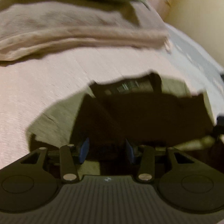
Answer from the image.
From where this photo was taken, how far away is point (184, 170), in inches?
2.4 in
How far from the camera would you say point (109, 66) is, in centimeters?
27.6 cm
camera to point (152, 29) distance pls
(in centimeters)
35.2 cm
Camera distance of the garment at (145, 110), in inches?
8.2 in
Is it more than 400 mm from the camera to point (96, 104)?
No
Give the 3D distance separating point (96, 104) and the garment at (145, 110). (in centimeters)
8.3 cm
